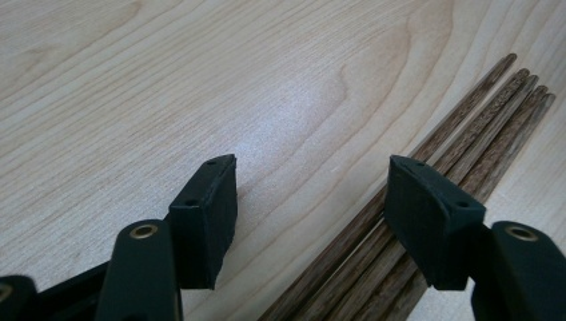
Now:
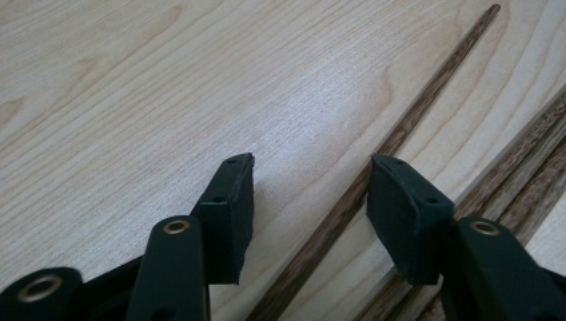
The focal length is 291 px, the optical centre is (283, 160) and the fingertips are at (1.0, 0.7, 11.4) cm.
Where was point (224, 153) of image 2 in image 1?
[179, 147]
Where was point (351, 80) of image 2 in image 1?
[308, 78]
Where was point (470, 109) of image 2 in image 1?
[418, 107]
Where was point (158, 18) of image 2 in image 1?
[116, 12]
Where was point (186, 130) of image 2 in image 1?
[141, 123]
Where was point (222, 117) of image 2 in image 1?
[179, 110]
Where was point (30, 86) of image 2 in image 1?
out of view
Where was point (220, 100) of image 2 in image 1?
[178, 95]
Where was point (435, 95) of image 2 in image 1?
[387, 94]
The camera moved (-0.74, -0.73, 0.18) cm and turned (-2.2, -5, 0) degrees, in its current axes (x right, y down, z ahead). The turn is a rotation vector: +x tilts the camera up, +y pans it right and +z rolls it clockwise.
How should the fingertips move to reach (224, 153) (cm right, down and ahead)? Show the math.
Match in image 1: (179, 147)
Lens distortion: small
With the camera's turn undone = (179, 147) rotated by (2.2, 5, 0) degrees = (207, 136)
Disparity in x = 207 - 224 = -17 px
Pixels from centre = 207 - 283 = -76 px
Depth = (focal length * move right - pixels from centre * move ahead) / disparity = (291 * (-0.74) - (-76) * 0.18) / (-17) = (-215.34 - (-13.68)) / (-17) = -201.66 / (-17) = 11.9 cm
Right of the camera = (x - centre x) * depth / focal length = (224 - 283) * 11.9 / 291 = -2.4 cm
Down from the camera = (y - centre y) * depth / focal length = (153 - 160) * 11.9 / 291 = -0.3 cm
From the fingertips = (right, down, depth) - fingertips = (-2.4, -0.3, 11.9) - (1.0, 0.7, 11.4) = (-3.4, -1.0, 0.5) cm
Would closing now pinch that exact spot? maybe
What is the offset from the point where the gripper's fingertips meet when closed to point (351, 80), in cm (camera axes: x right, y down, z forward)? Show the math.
Match in image 1: (308, 78)
Lens distortion: small
With the camera's turn undone = (308, 78) rotated by (2.2, 5, 0) degrees = (334, 65)
Disparity in x = 334 - 351 = -17 px
Pixels from centre = 334 - 283 = 51 px
Depth = (focal length * move right - pixels from centre * move ahead) / disparity = (291 * (-0.74) - 51 * 0.18) / (-17) = (-215.34 - 9.18) / (-17) = -224.52 / (-17) = 13.2 cm
Right of the camera = (x - centre x) * depth / focal length = (351 - 283) * 13.2 / 291 = 3.1 cm
Down from the camera = (y - centre y) * depth / focal length = (80 - 160) * 13.2 / 291 = -3.6 cm
From the fingertips = (right, down, depth) - fingertips = (3.1, -3.6, 13.2) - (1.0, 0.7, 11.4) = (2.1, -4.3, 1.8) cm
Would closing now pinch that exact spot? no
